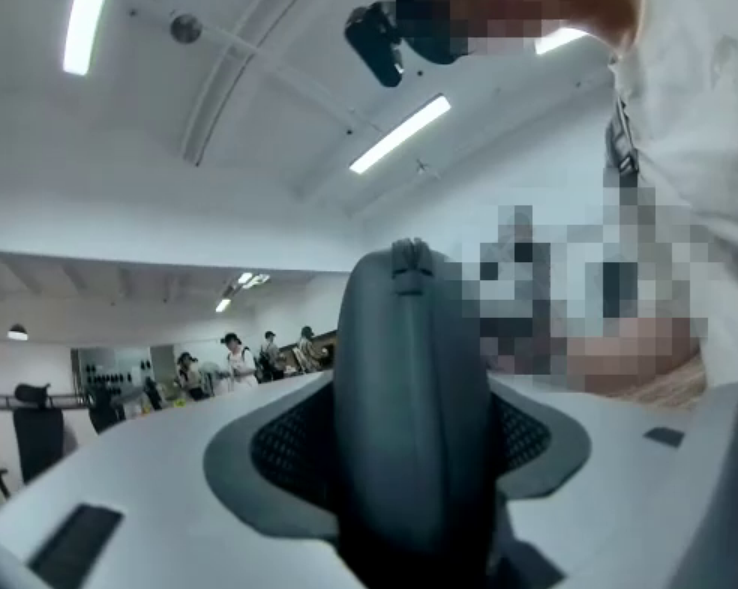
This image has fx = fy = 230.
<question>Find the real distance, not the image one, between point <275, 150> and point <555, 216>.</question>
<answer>369 cm</answer>
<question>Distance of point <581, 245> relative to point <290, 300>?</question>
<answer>554 cm</answer>
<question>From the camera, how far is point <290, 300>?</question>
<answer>531 cm</answer>
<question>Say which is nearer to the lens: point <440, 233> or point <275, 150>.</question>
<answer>Point <275, 150></answer>
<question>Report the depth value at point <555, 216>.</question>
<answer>211 cm</answer>
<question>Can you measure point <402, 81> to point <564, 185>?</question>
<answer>232 cm</answer>
